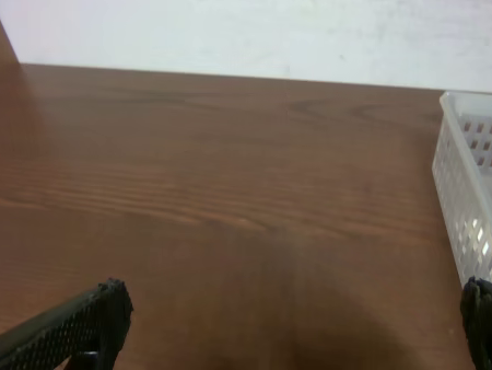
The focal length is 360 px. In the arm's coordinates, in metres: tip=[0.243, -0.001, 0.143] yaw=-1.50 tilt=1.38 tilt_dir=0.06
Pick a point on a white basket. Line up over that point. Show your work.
White basket: pixel (487, 163)
Where the gripper would land: below the picture
Offset right in the picture ≈ 0.221 m
Offset up in the picture ≈ 0.265 m
Picture right, in the arm's axes = (cos(yaw), sin(yaw)) = (cos(-1.50), sin(-1.50)) = (0.071, -0.997)
Picture up, in the arm's axes = (-sin(yaw), cos(yaw)) = (0.997, 0.071)
Move = offset right × picture right + offset up × picture up = 0.221 × (0.071, -0.997) + 0.265 × (0.997, 0.071) = (0.280, -0.202) m
Goal = tip + move = (0.243, -0.001) + (0.280, -0.202) = (0.523, -0.203) m
Length of the move = √(0.280² + (-0.202)²) = 0.345 m
Lined up before the move (within 0.02 m)? 0.345 ≥ 0.02, so no
